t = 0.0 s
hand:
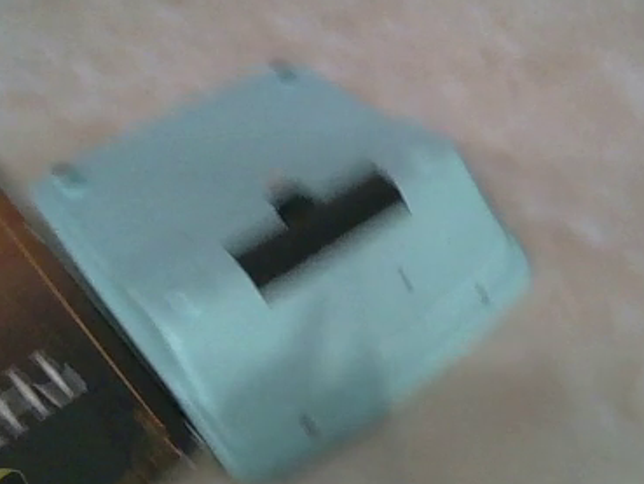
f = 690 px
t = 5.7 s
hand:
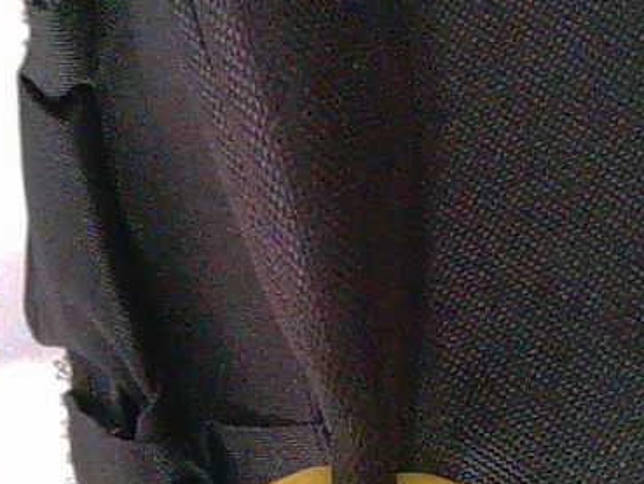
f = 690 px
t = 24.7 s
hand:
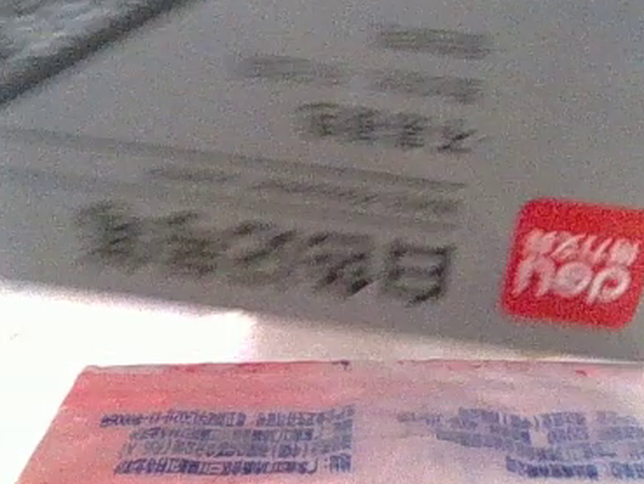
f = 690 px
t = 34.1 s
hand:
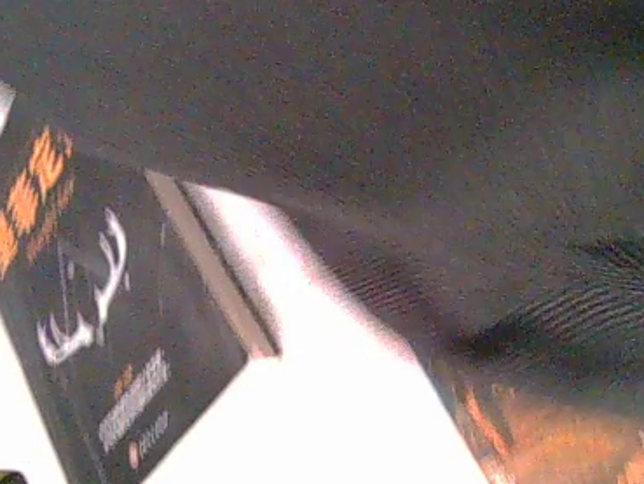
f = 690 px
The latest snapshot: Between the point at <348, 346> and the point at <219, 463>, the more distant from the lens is the point at <219, 463>.
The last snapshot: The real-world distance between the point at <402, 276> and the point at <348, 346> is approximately 4.2cm.
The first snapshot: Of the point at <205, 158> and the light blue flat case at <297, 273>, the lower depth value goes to the light blue flat case at <297, 273>.
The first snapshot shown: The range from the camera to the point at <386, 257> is 20.5cm.
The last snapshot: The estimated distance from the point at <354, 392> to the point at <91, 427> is 14.9cm.
